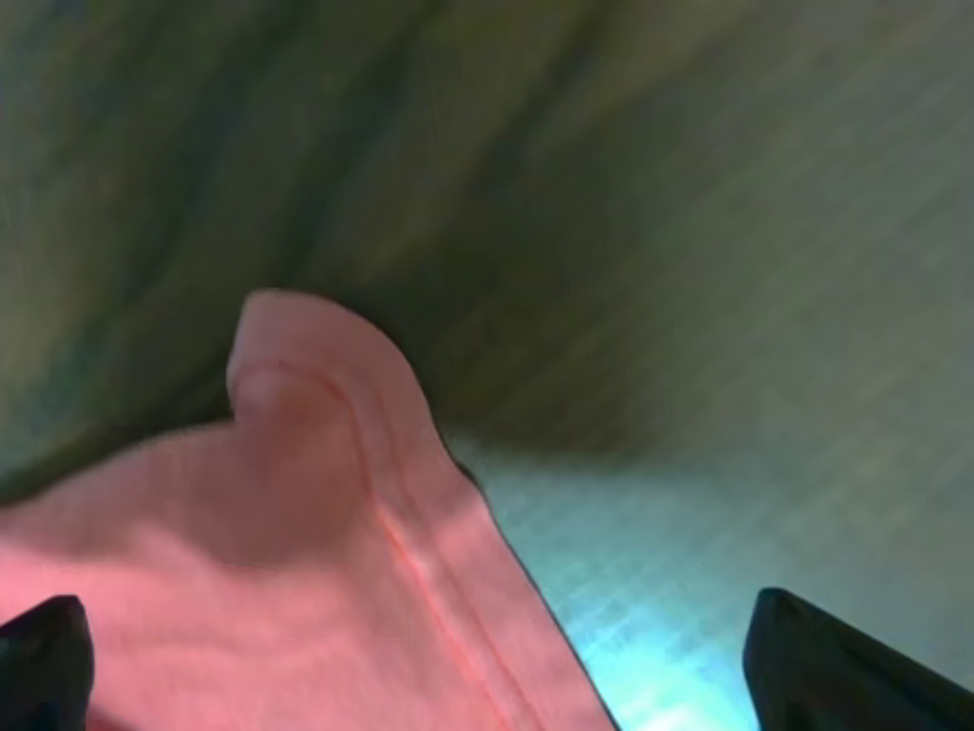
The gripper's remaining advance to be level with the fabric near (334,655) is 1.2 in.
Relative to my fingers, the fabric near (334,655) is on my left.
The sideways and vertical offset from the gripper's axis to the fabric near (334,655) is 0.6 in to the left and 1.2 in down.
